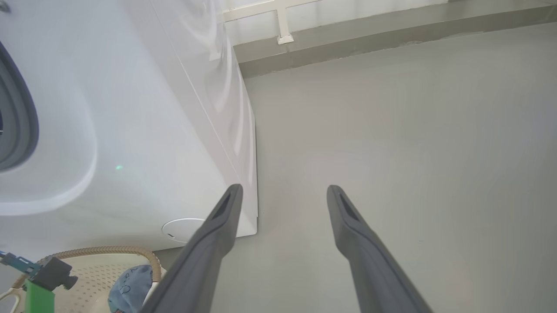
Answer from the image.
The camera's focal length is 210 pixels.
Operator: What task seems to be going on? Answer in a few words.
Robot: Doing laundry
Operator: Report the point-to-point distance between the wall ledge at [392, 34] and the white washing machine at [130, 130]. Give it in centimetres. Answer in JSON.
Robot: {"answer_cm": 93.4}
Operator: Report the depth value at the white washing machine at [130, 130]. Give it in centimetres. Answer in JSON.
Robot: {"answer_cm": 21.8}
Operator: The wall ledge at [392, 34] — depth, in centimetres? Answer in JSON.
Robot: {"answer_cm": 79.6}
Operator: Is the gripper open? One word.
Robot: Yes
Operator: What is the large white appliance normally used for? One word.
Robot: Washing
